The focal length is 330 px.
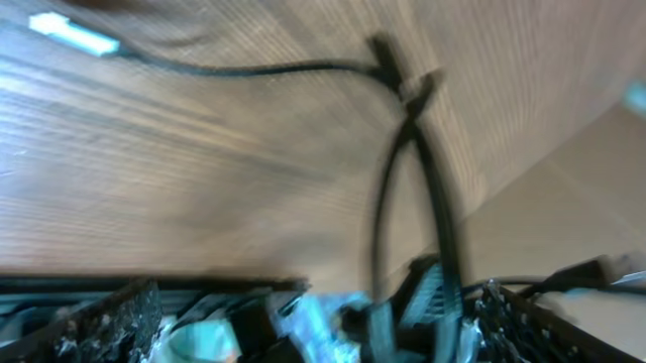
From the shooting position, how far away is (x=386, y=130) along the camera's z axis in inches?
14.63

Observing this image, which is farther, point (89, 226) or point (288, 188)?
point (288, 188)

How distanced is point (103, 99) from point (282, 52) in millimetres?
117

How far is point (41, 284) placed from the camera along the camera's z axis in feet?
0.914

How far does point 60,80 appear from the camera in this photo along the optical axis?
0.578ft

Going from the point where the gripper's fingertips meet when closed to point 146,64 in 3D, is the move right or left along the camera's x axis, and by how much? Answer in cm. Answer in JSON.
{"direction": "left", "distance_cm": 10.4}

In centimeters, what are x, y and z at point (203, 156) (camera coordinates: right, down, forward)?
(-9.9, -2.1, 26.8)

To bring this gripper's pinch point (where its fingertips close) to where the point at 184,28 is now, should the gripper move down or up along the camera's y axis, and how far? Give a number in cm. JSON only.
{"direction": "up", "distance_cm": 12.2}

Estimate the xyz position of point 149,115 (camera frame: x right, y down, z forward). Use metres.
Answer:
(-0.116, -0.044, 0.218)

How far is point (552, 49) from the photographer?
0.422 metres

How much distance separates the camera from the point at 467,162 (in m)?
0.577

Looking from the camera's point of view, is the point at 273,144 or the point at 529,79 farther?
the point at 529,79

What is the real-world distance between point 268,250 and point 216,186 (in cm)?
17.5

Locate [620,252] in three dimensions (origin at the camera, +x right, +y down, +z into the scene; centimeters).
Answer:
(64.3, 15.3, 70.5)

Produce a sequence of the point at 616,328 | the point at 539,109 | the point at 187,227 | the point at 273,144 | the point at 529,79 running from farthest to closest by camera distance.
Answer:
the point at 616,328, the point at 539,109, the point at 529,79, the point at 187,227, the point at 273,144

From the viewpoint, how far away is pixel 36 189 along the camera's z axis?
0.712 feet

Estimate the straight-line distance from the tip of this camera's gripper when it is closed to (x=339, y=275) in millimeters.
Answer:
631

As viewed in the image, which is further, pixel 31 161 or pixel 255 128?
pixel 255 128

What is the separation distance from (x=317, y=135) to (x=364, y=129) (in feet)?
0.196

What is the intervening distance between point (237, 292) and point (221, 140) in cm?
24.7

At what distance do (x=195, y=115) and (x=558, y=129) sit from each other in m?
0.758

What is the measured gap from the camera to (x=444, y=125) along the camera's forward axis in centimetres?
43.1

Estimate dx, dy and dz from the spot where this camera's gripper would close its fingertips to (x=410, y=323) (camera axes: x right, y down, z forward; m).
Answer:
(0.054, 0.053, 0.106)

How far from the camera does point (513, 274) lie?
798 millimetres

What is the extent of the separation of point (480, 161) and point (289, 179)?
0.416 metres

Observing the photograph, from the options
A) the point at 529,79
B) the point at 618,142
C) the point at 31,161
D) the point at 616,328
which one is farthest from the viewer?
the point at 618,142

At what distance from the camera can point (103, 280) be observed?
31.9 centimetres
